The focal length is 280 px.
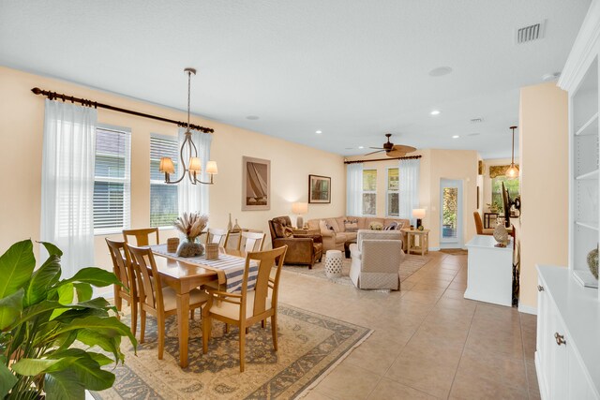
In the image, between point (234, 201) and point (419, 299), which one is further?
point (234, 201)

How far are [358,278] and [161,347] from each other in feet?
9.41

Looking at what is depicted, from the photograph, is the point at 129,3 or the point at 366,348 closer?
the point at 129,3

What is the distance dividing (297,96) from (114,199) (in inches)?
117

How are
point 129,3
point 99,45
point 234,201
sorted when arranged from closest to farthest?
point 129,3
point 99,45
point 234,201

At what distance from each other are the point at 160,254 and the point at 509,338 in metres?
3.78

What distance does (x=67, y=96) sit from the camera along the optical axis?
11.3ft

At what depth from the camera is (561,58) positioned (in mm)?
2750

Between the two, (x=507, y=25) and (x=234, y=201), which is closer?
(x=507, y=25)

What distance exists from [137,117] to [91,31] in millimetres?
1858

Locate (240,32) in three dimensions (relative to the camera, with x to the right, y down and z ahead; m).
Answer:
(-0.51, -1.43, 2.39)

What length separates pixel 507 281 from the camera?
3.73 m

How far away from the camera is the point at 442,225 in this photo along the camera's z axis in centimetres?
793

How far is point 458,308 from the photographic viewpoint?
11.9 feet

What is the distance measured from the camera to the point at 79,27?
235cm

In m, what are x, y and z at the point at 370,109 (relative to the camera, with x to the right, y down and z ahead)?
(1.12, -1.44, 4.45)

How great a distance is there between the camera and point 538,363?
2.21 m

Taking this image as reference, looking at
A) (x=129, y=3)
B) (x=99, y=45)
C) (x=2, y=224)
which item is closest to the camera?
(x=129, y=3)

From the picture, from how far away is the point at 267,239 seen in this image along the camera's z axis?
21.0ft

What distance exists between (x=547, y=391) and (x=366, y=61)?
3.01m

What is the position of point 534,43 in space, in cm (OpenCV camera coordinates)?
(210, -140, 251)

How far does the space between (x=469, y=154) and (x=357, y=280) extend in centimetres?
577

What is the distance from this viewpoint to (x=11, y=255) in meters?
0.79
